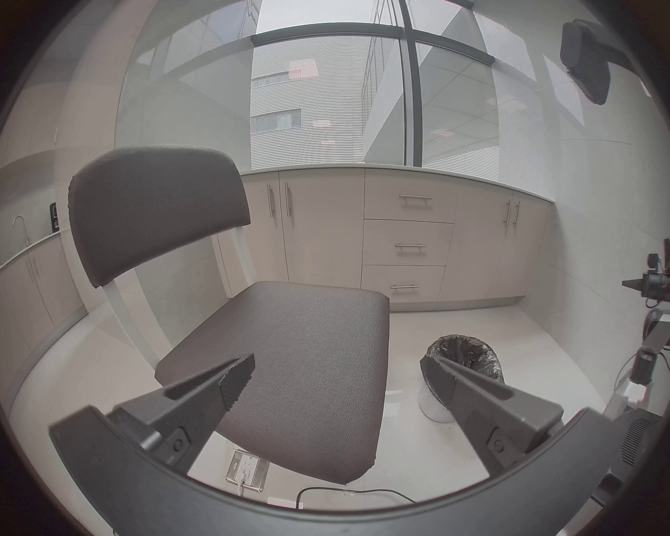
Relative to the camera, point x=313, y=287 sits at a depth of 456 mm.
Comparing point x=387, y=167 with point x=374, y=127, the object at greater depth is point x=374, y=127.
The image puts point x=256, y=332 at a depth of 300 mm.
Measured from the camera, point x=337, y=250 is 848 mm away.
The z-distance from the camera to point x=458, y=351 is 503 mm.
